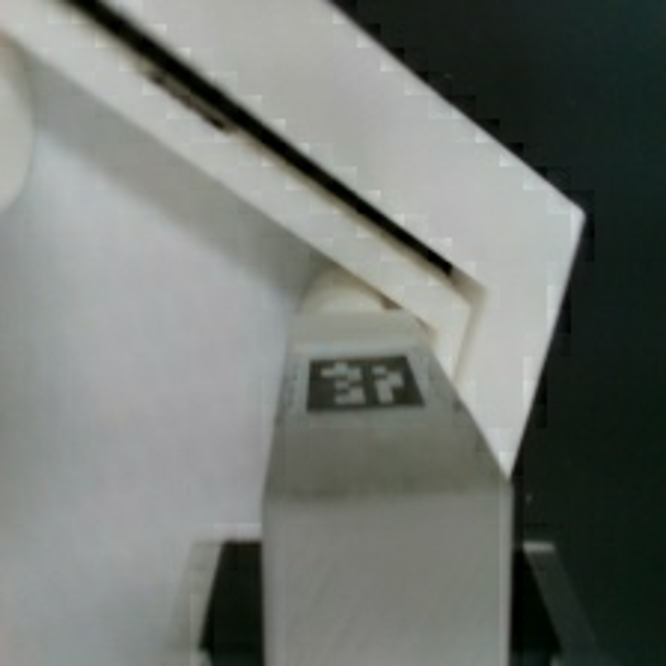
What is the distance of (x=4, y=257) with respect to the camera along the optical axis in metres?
0.144

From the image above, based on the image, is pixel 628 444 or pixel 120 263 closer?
pixel 120 263

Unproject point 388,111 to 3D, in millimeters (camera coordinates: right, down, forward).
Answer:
(13, -31, 118)

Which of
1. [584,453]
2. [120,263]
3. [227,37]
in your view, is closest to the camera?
[227,37]

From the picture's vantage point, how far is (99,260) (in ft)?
0.479

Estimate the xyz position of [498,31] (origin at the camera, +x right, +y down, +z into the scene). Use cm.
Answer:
(4.9, -5.1, 14.5)

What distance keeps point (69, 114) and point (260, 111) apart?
64mm

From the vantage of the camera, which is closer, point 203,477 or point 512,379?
point 512,379

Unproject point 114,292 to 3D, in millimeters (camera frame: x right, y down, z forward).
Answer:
(-70, -6, 148)

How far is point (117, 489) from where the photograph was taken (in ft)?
0.517

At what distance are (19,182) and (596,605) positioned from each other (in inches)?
8.32

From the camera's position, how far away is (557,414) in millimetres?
165

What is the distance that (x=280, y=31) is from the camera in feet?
0.375

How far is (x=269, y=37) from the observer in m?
0.114

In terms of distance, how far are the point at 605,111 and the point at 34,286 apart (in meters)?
0.182

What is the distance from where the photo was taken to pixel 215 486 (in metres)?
0.160

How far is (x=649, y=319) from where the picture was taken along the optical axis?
6.37 inches

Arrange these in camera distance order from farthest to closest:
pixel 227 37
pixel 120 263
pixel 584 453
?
pixel 584 453
pixel 120 263
pixel 227 37

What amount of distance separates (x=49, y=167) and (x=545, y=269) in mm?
144

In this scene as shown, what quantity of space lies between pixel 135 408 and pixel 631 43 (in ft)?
0.564

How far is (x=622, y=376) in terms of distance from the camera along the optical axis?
16.4cm

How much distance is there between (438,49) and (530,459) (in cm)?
8.6

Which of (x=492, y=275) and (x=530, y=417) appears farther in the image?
(x=530, y=417)
